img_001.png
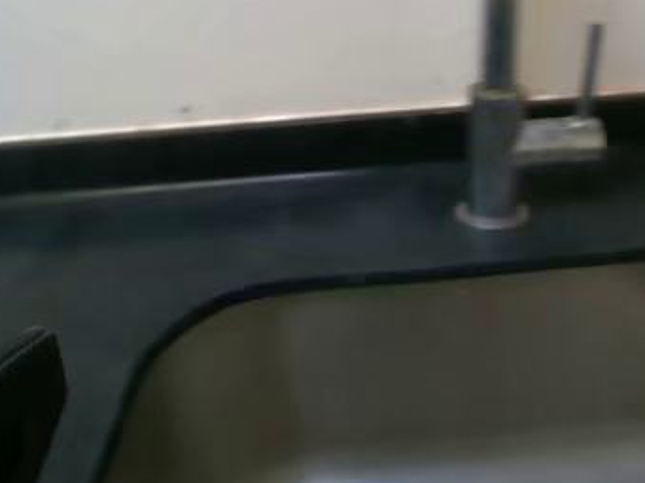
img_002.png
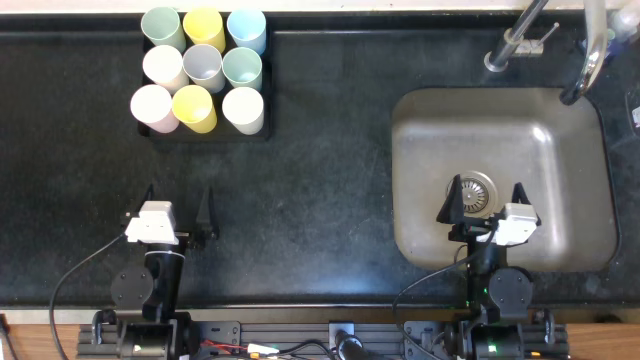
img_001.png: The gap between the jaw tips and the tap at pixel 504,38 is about 0.34 m.
